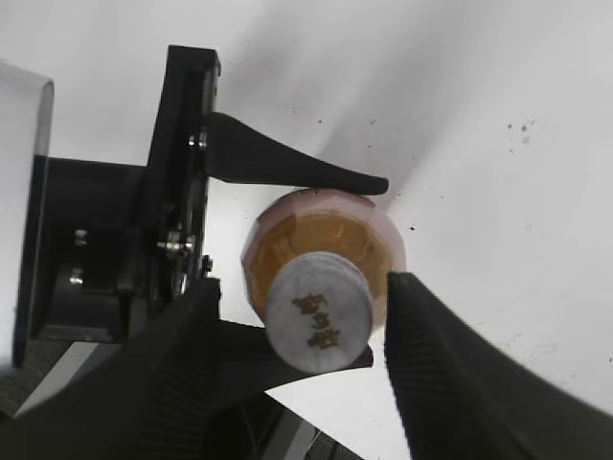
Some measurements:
**Question:** What is the depth value of the point at (374, 420)?
**Answer:** 35.3 cm.

**Question:** camera-to-point at (380, 110) minus camera-to-point at (145, 281)?
**Answer:** 17.3 cm.

**Question:** Given the point at (174, 306) and the point at (586, 351), return the one farther from the camera.
**Answer:** The point at (586, 351).

**Question:** Which one is more distant from the lens: the point at (16, 243) or the point at (416, 13)?
**Answer:** The point at (416, 13).

